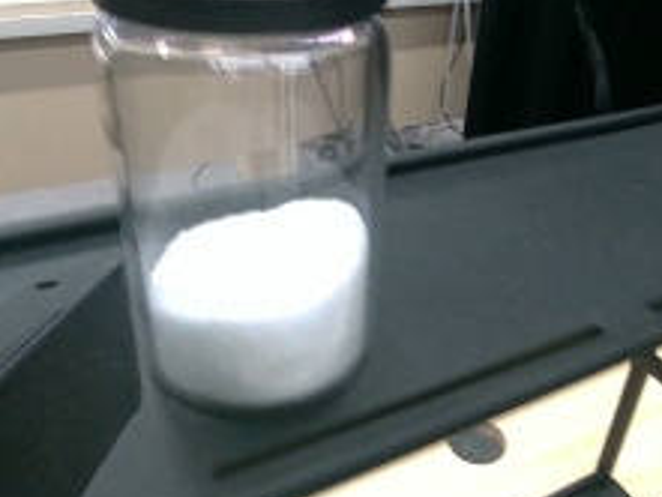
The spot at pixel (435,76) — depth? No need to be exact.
Depth: 185 cm.
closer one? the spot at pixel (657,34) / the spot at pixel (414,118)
Pretty sure it's the spot at pixel (657,34).
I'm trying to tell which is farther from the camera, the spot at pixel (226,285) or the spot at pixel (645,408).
The farther one is the spot at pixel (645,408).
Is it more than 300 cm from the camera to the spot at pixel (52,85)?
no
